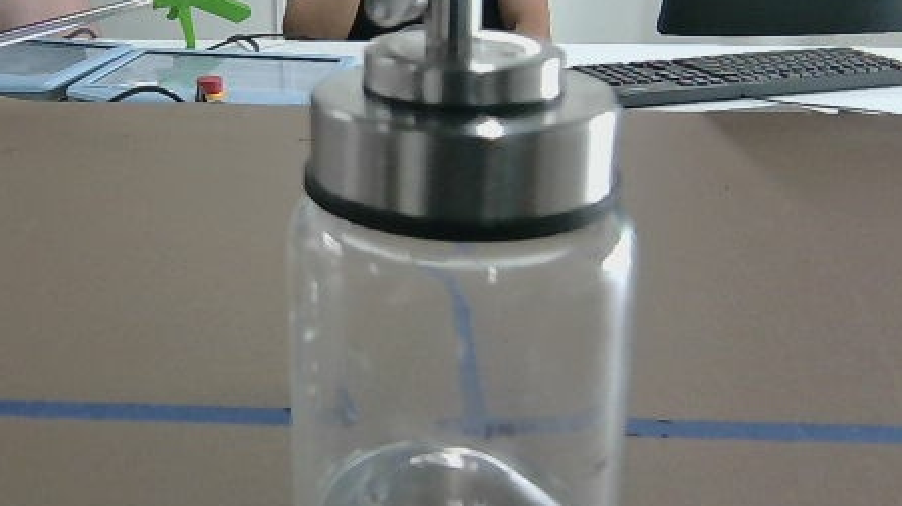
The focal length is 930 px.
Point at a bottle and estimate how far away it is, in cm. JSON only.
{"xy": [461, 235], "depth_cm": 13.3}
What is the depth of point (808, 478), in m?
0.31
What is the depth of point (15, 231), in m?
0.50
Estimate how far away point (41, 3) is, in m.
1.57
